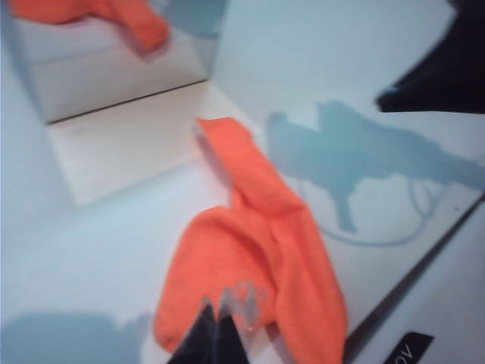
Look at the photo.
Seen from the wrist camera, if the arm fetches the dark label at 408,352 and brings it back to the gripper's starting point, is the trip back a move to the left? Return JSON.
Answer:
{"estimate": "yes"}
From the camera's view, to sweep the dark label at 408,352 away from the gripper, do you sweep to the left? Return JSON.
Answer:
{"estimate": "no"}
